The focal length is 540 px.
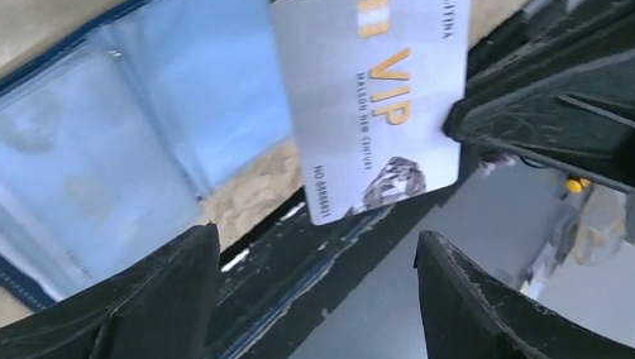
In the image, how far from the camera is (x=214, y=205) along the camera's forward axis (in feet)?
0.927

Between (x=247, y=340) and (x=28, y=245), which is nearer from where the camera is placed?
(x=28, y=245)

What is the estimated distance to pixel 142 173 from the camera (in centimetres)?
22.8

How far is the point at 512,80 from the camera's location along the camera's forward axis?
0.163 meters

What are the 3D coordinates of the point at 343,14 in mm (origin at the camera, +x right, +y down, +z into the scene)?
(6, -41, 132)

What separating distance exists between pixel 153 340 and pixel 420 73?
97 mm

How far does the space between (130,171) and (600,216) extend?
862 mm

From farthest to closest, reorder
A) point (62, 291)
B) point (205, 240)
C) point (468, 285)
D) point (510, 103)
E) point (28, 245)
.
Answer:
point (62, 291) > point (28, 245) > point (510, 103) > point (205, 240) > point (468, 285)

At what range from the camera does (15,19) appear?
179mm

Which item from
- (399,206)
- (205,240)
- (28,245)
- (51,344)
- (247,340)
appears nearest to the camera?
(51,344)

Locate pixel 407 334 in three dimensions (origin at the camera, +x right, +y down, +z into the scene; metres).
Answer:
(0.088, 0.149, 0.528)

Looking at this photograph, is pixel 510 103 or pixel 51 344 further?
pixel 510 103

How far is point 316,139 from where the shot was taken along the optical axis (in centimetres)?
15.4

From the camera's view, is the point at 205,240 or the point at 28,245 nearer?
the point at 205,240

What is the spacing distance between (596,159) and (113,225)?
0.618 ft

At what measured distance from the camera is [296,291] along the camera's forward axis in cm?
35.8

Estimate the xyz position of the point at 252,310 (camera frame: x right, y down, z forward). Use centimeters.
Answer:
(-3.9, 7.8, 33.4)

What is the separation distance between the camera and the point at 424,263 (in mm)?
131

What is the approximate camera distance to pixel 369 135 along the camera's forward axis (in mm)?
159

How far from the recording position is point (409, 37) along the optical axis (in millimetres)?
141

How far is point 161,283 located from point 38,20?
0.416 feet

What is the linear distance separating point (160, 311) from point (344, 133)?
75mm

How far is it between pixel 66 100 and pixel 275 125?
0.103 m
